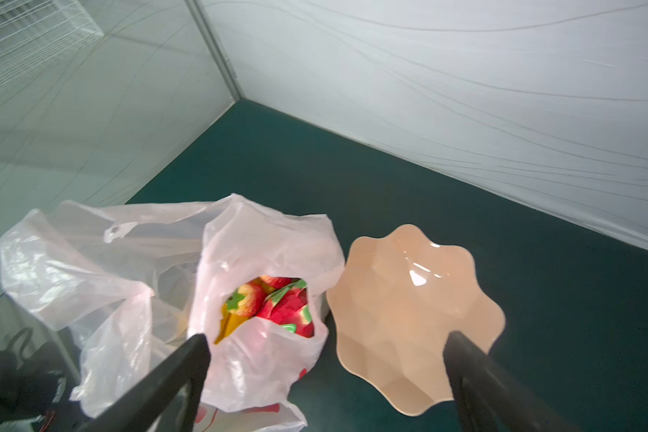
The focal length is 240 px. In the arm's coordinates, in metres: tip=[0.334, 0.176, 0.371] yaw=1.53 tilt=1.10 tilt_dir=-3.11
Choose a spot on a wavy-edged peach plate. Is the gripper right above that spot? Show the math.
Wavy-edged peach plate: at (410, 318)
Spot straight below the gripper: (350, 390)
Error right in the image ≈ 0.111 m
Error up in the image ≈ 0.099 m
Image right, in the arm's axes = (cos(yaw), sin(yaw)) = (cos(1.53), sin(1.53)) = (0.041, 0.999)
Image up, in the arm's axes = (-sin(yaw), cos(yaw)) = (-0.999, 0.041)
Move = error right × image right + error up × image up = 0.111 × (0.041, 0.999) + 0.099 × (-0.999, 0.041) = (-0.094, 0.115) m
New position = tip + move = (0.334, 0.176) + (-0.094, 0.115) = (0.240, 0.291) m
Distance to move = √((-0.094)² + 0.115²) = 0.149 m
Lined up (within 0.02 m)? 0.149 ≥ 0.02, so no
